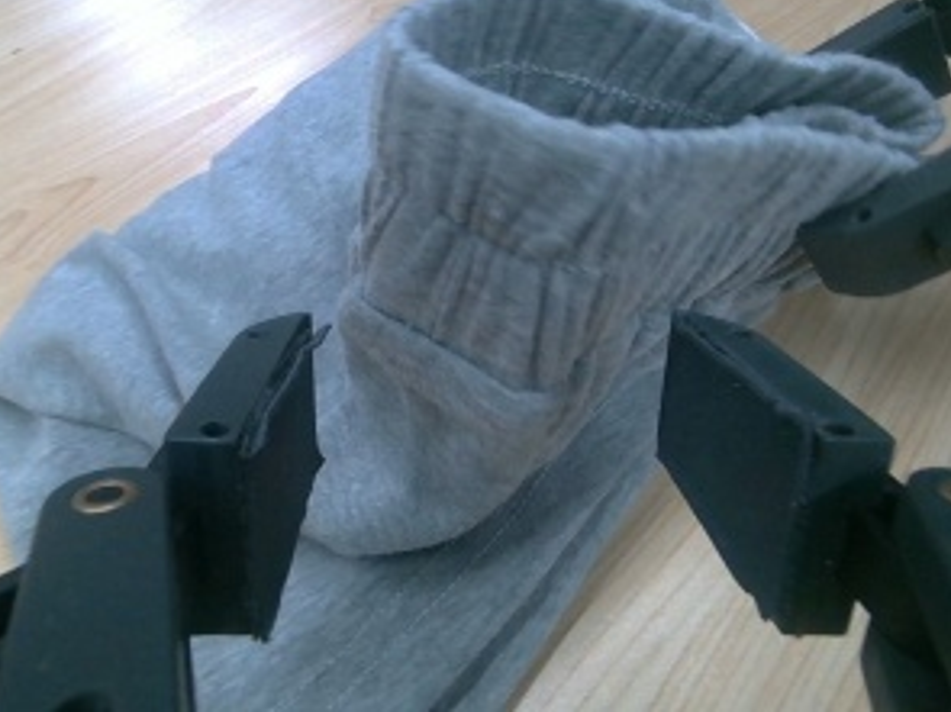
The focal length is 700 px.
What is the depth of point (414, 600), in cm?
14.3
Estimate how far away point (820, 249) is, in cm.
13.2
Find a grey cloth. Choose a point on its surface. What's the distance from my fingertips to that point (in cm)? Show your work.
Where the fingertips would meet: pixel (481, 365), depth ≈ 11.2 cm
Grey cloth: pixel (546, 172), depth ≈ 10.1 cm
Ahead = object depth - fingertip depth = 10.1 - 11.2 = -1.1 cm
Right of the fingertips ≈ 0.8 cm
Down from the fingertips ≈ -2.9 cm
Total distance = sqrt(ahead^2 + right^2 + down^2) = sqrt((-1.1)^2 + 0.8^2 + (-2.9)^2) = 3.2 cm
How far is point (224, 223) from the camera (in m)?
0.18
